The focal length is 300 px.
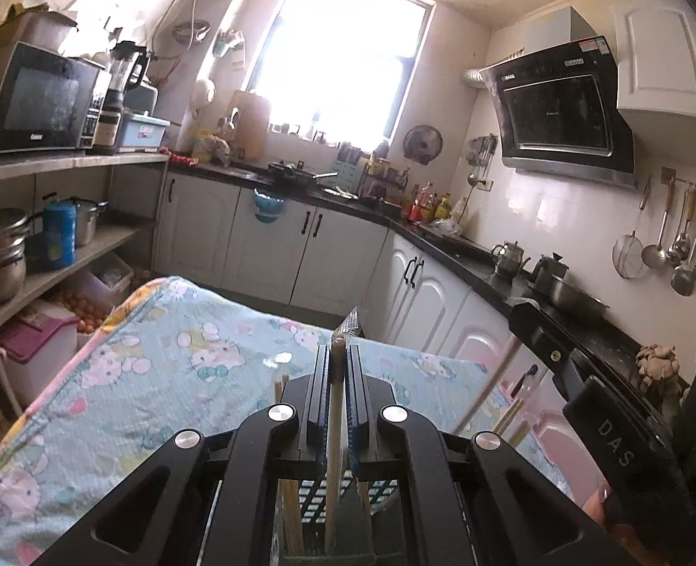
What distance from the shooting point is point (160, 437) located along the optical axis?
0.248 metres

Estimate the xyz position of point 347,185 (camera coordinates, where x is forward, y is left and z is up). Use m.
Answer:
(2.008, 0.000, 0.675)

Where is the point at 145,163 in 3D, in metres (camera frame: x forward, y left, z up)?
(1.214, 1.052, 0.632)

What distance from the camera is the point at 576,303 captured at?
76.8cm

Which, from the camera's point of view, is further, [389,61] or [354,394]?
[389,61]

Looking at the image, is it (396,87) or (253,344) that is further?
(396,87)

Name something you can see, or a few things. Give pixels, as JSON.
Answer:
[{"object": "pale stick", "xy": [334, 441]}, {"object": "holder", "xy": [327, 556]}]

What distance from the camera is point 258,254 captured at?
154.9 cm

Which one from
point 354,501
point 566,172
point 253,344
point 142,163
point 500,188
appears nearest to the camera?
point 354,501

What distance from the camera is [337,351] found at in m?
0.118

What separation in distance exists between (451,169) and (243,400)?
220.0 centimetres

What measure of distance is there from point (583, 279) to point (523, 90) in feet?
3.048

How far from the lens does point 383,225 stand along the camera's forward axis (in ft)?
5.292

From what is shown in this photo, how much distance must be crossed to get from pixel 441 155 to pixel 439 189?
268 mm

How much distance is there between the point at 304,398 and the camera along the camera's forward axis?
0.092 m

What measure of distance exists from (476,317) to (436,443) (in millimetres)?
839

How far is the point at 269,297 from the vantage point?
5.462 feet

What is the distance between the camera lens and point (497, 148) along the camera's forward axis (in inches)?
64.49
